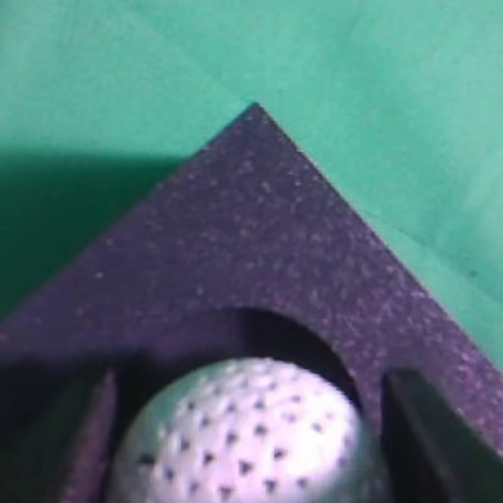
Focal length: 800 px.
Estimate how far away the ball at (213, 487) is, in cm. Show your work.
True size: about 3.5 cm
Edge pixels: (108, 487), (387, 487)
Size in the image = 387 - 108 = 279 px
Depth = focal length * true size / size in the image = 800 * 3.5 / 279 = 10.0 cm
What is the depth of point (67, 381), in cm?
13.1
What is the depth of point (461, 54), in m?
0.225
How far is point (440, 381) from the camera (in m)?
0.133
